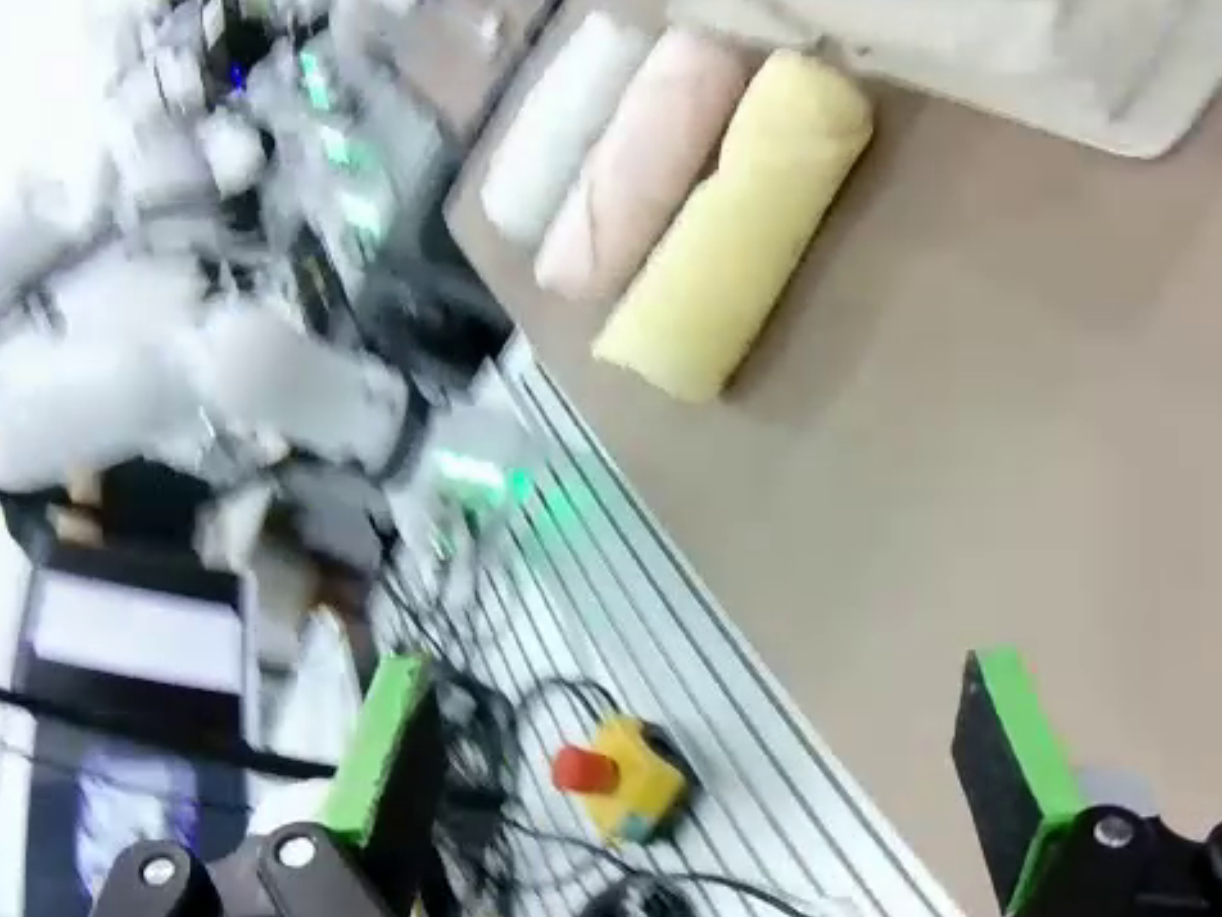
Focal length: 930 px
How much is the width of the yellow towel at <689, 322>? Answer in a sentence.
It's about 76 millimeters across.
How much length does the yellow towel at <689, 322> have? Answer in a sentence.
It measures roughly 212 millimeters.
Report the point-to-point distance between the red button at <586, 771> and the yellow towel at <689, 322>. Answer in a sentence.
The distance is about 349 millimeters.
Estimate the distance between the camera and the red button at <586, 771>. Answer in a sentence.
It's 663 millimeters away.
